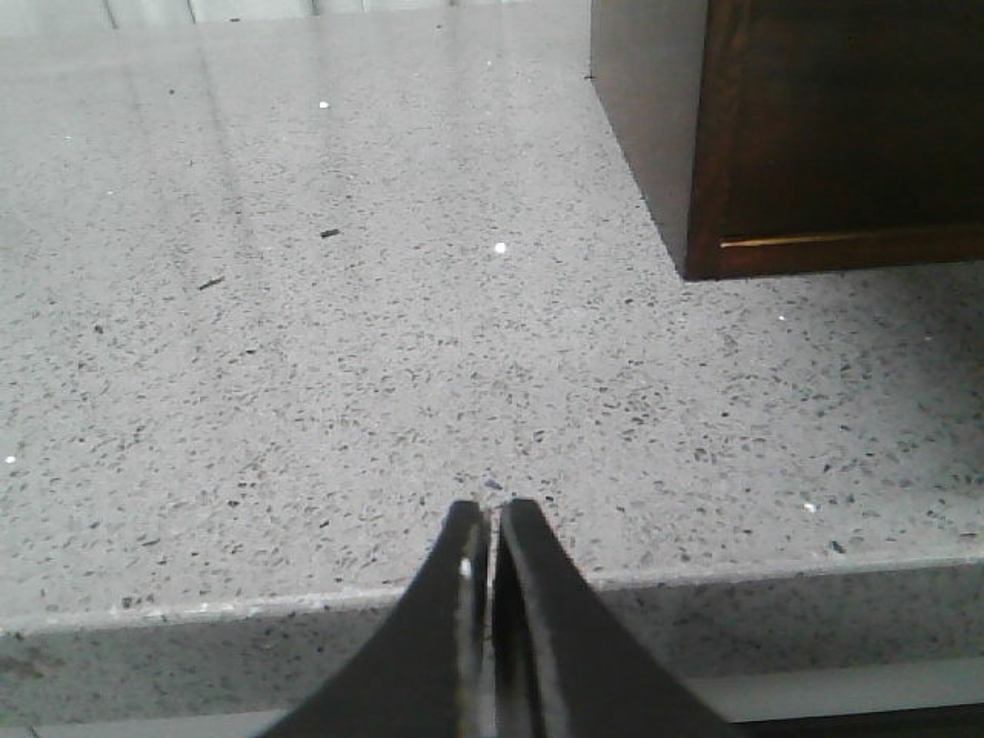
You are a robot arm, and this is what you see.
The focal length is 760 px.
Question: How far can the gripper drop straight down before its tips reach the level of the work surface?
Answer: 4.6 cm

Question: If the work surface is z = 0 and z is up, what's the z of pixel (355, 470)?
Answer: 0.0 cm

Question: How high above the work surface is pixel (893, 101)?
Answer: 5.8 cm

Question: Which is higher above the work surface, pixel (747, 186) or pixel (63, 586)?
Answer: Pixel (747, 186)

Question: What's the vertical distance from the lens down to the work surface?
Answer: 13.9 cm

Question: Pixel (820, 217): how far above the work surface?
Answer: 2.2 cm

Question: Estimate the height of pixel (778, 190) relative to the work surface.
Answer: 3.3 cm

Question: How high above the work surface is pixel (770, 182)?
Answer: 3.6 cm

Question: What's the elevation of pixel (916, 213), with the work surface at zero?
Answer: 2.0 cm

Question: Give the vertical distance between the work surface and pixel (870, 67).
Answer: 6.9 cm

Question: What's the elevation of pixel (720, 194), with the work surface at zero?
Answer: 3.3 cm

